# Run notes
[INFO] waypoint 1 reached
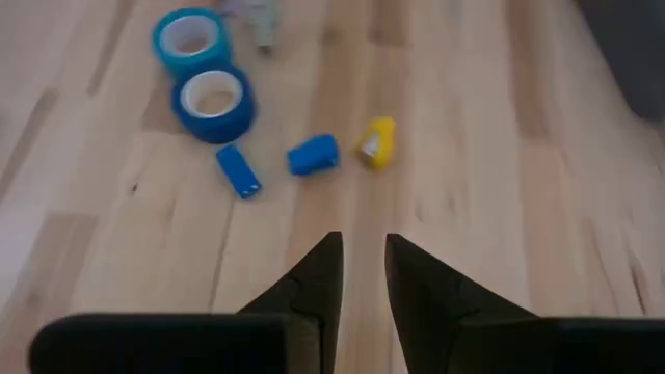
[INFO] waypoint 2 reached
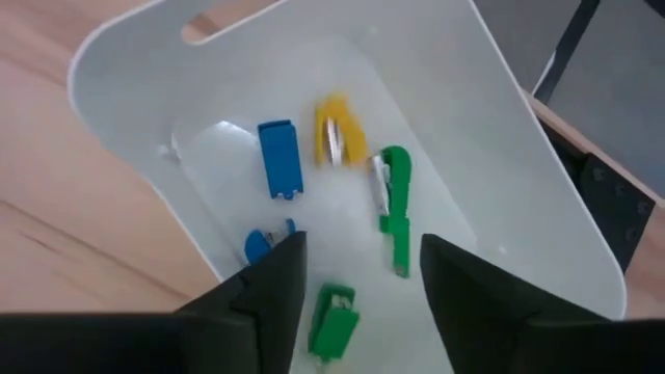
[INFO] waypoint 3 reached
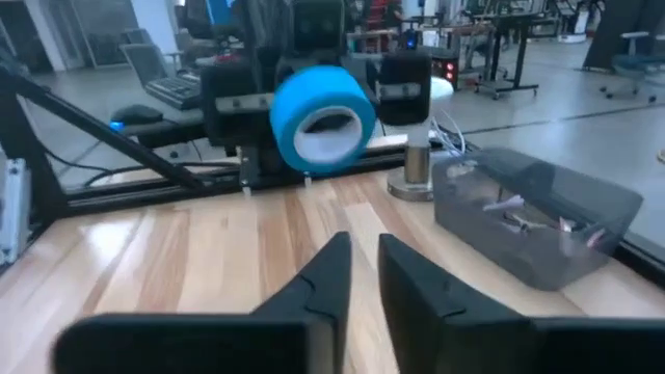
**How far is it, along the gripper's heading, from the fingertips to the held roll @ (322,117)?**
About 9.7 cm

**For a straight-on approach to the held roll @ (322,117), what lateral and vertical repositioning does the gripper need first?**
1.6 cm to the left / 2.5 cm up

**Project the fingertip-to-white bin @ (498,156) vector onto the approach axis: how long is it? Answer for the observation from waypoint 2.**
About 5.5 cm

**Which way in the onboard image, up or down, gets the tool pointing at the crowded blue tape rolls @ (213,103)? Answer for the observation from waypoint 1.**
Up

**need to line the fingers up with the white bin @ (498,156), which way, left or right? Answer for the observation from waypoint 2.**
Right

